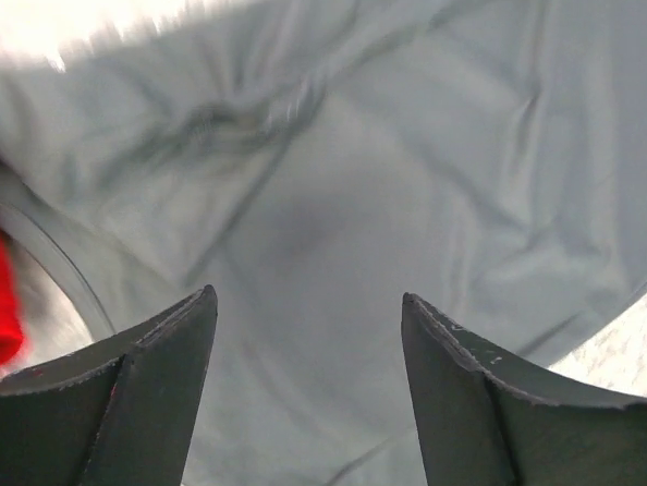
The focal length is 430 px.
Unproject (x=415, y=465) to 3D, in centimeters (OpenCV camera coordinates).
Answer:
(6.7, 16.3, 30.6)

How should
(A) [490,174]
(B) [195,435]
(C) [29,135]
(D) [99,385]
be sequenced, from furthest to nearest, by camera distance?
(A) [490,174]
(B) [195,435]
(C) [29,135]
(D) [99,385]

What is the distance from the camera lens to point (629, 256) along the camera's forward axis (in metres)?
0.355

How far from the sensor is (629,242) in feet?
1.164

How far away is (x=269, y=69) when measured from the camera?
0.875 ft

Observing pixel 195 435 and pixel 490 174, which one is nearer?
pixel 195 435

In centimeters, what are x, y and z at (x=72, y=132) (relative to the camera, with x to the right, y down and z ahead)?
(-14.1, -6.2, 23.8)

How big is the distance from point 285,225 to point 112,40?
144mm

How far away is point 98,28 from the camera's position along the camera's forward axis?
24.0 centimetres

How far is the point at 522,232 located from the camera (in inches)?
12.63

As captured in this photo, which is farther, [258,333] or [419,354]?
[258,333]

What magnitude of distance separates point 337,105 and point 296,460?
9.40 inches

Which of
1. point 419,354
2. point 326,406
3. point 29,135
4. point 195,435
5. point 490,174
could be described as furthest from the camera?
point 490,174

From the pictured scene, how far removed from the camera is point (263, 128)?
26.8 cm

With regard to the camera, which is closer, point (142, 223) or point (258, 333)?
point (142, 223)

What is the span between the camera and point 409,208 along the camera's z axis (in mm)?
297

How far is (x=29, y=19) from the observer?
0.230 m

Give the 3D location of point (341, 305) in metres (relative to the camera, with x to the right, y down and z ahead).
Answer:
(0.012, 0.042, 0.288)

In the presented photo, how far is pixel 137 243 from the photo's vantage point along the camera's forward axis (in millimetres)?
251

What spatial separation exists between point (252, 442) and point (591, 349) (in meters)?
0.287

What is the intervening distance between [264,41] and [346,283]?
0.163m

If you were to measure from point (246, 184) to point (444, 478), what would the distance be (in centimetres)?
20.8

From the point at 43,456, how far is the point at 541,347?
0.351m
